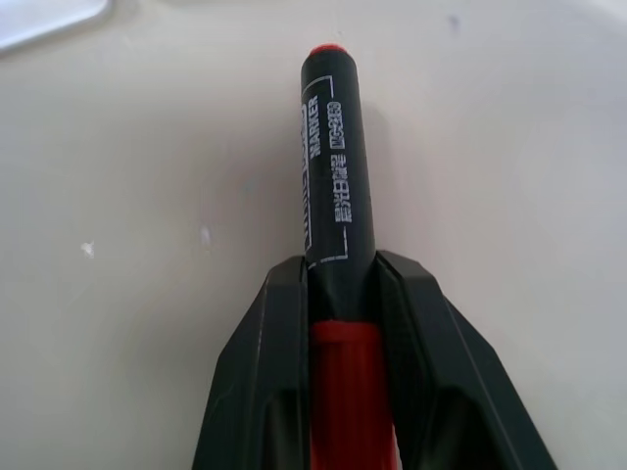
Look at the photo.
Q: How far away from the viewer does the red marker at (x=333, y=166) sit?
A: 94 millimeters
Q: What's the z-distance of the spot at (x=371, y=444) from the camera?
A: 71 millimeters
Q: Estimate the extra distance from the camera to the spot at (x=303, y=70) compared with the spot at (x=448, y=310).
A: 46 millimeters
